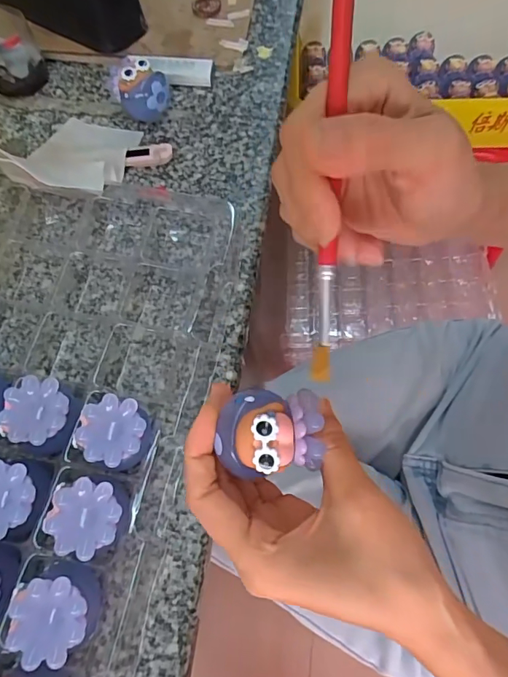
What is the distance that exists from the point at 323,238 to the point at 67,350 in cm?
21.7

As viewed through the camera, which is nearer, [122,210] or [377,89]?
[377,89]

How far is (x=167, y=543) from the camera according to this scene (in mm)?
266

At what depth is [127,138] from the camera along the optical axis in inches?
15.59

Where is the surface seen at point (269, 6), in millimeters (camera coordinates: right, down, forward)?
(14, -334, 467)

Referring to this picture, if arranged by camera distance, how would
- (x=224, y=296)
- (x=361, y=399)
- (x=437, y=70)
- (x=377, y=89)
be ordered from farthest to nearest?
1. (x=437, y=70)
2. (x=361, y=399)
3. (x=224, y=296)
4. (x=377, y=89)

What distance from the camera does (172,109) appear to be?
410 mm

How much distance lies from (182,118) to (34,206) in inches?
5.89

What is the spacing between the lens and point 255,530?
7.69 inches

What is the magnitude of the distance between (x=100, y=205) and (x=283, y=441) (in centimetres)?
25.7

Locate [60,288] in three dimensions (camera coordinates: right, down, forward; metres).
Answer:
(-0.146, -0.037, 0.338)

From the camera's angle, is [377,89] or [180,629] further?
[180,629]

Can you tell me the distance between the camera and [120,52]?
43.3 cm

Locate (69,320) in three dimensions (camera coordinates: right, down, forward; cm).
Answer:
(-13.5, -1.3, 32.6)

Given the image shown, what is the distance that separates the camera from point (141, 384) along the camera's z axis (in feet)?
1.007

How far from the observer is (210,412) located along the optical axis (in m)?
0.209

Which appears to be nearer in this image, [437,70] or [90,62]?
[90,62]

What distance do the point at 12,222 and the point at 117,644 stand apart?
311 mm

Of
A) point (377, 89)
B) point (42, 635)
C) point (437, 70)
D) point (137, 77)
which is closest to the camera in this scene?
point (377, 89)

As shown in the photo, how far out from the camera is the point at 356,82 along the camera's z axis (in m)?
0.177

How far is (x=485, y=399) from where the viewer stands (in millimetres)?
373

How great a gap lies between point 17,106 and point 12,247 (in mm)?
159

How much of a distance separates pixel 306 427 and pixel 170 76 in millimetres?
364
